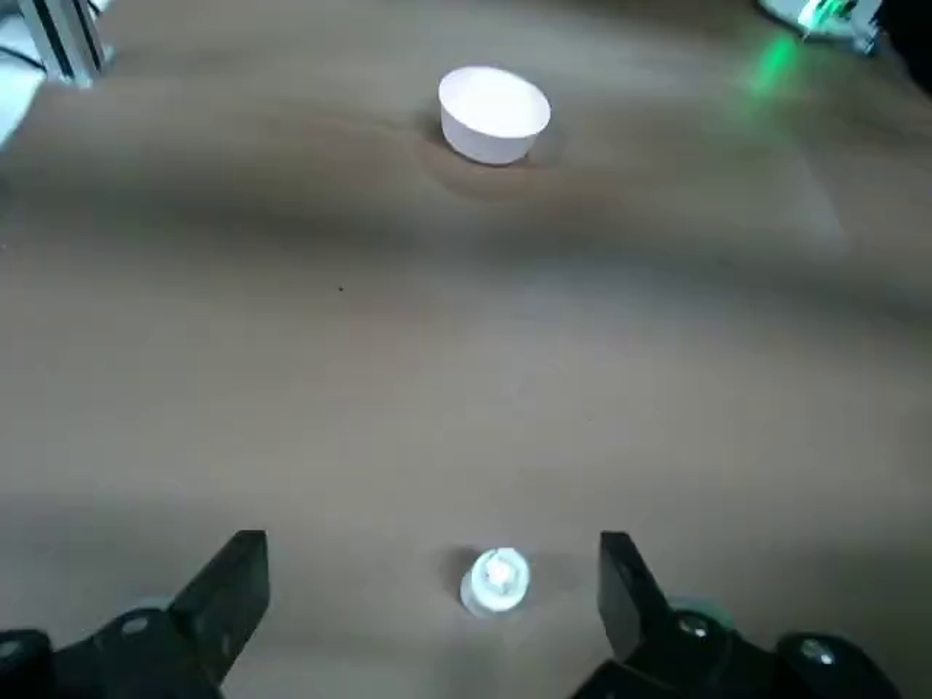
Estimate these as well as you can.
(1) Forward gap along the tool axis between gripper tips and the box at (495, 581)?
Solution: 156 millimeters
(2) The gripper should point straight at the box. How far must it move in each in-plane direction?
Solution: 21 millimeters right; 98 millimeters down
